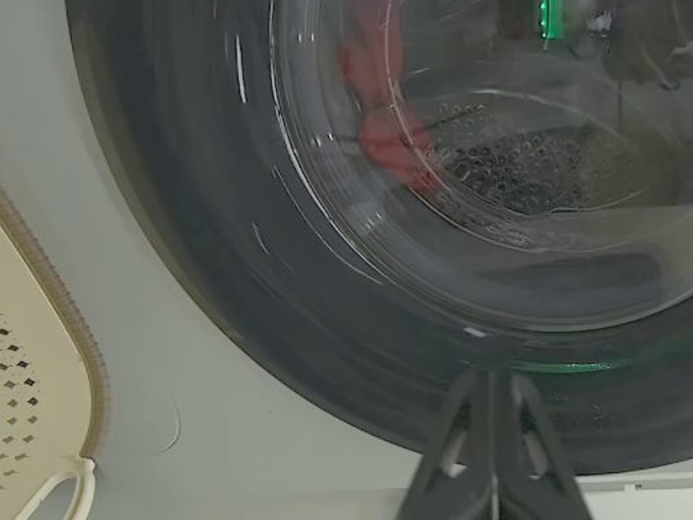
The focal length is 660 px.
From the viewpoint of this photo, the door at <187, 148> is 0.37 m away.
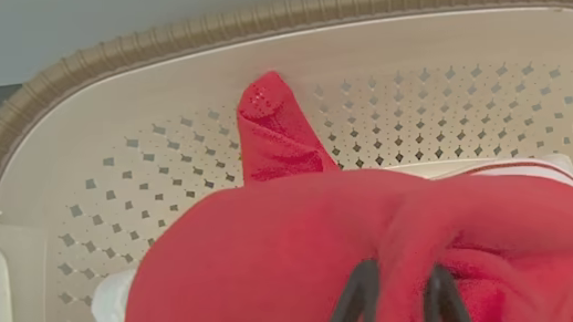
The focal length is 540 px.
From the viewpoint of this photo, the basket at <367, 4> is 0.20 m away.
